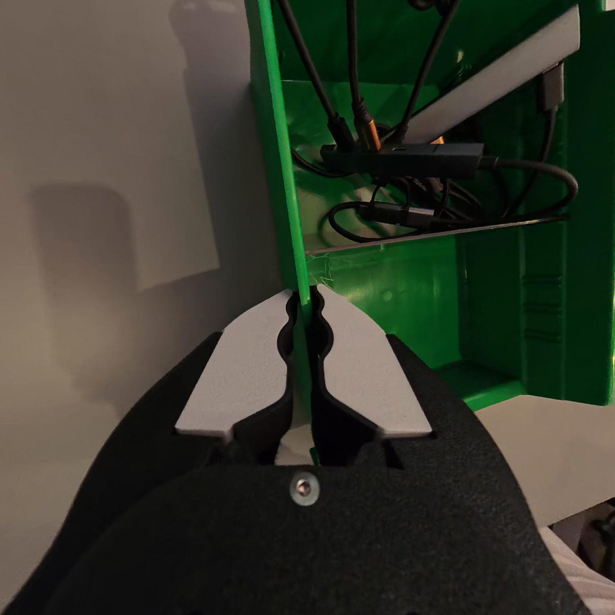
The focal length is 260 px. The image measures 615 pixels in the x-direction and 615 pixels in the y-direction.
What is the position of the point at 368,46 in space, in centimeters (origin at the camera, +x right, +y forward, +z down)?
(4.1, 17.3, -17.5)

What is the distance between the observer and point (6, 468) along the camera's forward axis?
6.77 inches

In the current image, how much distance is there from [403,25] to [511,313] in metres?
0.227

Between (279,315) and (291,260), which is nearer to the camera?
(279,315)

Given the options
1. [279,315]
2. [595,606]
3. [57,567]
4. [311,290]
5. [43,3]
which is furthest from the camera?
[595,606]

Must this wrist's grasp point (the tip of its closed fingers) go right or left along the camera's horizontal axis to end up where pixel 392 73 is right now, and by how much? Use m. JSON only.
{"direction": "right", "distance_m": 0.067}

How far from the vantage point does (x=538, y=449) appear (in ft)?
1.064

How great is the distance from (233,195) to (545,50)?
20.7 centimetres

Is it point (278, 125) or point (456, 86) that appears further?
point (456, 86)

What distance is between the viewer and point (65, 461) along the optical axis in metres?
0.181

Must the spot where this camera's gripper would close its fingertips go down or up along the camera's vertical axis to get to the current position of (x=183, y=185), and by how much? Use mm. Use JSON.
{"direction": "up", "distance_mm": 78}

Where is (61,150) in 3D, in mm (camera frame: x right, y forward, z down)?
(-154, 162, -99)

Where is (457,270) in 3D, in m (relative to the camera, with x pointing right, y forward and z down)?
(0.151, 0.259, -0.037)

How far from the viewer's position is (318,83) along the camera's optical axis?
0.451 feet

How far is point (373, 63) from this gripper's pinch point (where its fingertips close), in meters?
0.182

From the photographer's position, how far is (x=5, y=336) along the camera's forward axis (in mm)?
164

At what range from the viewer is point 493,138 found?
211mm

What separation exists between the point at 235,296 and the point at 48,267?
118 millimetres

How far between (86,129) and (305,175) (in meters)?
0.144

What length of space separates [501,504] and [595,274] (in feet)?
0.694

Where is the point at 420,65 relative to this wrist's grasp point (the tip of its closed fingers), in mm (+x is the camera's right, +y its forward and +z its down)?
(87, 53, -176)

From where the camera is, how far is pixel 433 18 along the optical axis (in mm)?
160

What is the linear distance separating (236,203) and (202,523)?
19.2cm

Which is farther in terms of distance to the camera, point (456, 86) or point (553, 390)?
point (553, 390)

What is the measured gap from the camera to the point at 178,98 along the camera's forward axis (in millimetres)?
176

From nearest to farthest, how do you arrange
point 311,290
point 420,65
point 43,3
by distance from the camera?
point 311,290 < point 43,3 < point 420,65

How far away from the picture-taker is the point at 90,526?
0.047 metres
